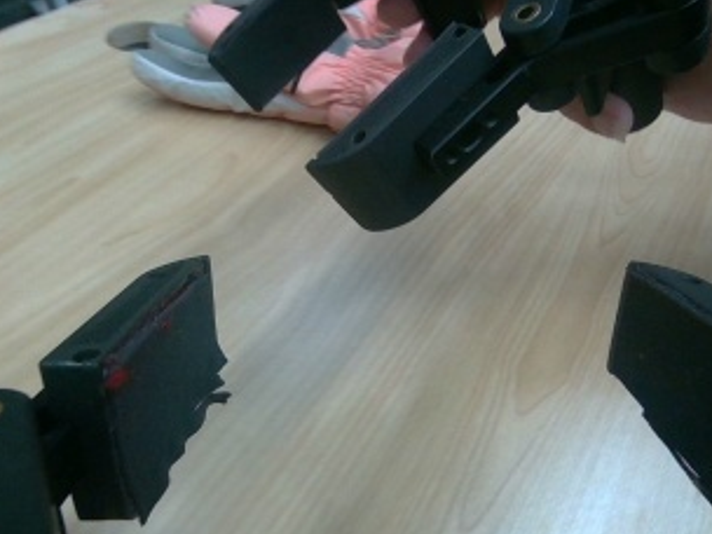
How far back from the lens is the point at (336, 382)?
The depth is 9.2 inches.
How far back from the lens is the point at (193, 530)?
The depth is 7.5 inches.
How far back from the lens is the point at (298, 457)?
The depth is 8.3 inches.
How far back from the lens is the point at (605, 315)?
The depth is 10.4 inches.
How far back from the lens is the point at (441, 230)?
The depth is 11.7 inches.
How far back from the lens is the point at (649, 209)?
The depth is 12.5 inches.
